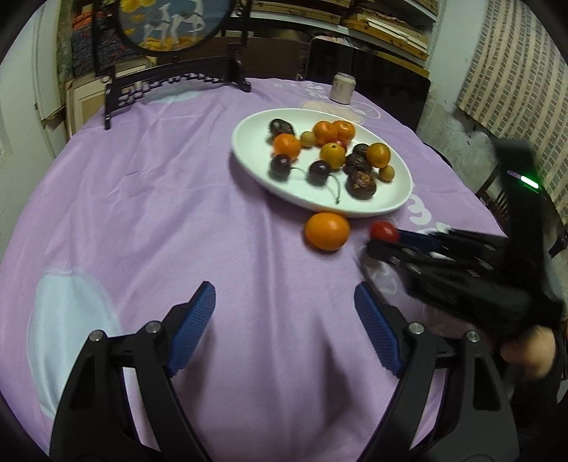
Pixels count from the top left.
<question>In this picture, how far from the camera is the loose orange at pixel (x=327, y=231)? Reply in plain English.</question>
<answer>Along the camera's viewing axis, the loose orange at pixel (x=327, y=231) is 18.7 centimetres out.</answer>
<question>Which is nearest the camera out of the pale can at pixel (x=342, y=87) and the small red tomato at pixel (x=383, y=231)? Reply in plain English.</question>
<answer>Between the pale can at pixel (x=342, y=87) and the small red tomato at pixel (x=383, y=231), the one more in the foreground is the small red tomato.</answer>
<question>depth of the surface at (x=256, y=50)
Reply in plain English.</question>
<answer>The camera is separated from the surface at (x=256, y=50) by 91.2 centimetres.</answer>
